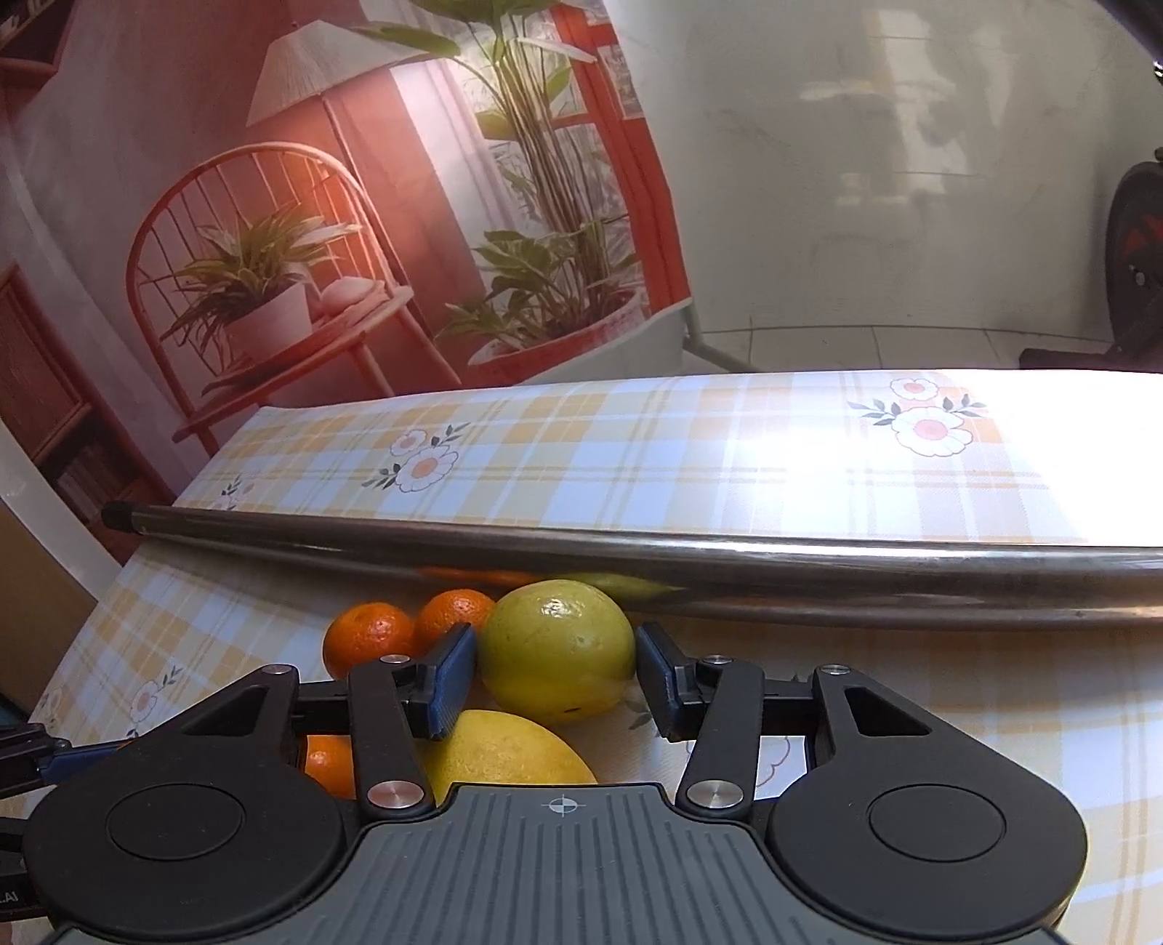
Looking at the large lemon @ <554, 644>, how wide is it? No need to be exact.
Answer: Just about 0.04 m.
